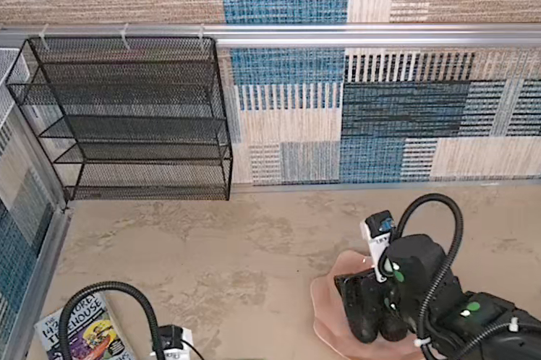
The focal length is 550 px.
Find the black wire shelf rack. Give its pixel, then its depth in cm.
(119, 118), 112.9 cm
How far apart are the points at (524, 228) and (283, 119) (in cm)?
55.8
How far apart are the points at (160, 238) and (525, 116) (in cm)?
80.6
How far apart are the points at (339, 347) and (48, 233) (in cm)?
71.9
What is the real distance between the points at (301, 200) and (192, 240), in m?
0.25
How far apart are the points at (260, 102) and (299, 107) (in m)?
0.08
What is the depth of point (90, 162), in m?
1.17
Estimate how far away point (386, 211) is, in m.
0.76
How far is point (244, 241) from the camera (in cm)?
114.1
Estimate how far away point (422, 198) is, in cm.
71.2
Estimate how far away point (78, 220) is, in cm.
119.0
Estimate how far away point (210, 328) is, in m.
1.01
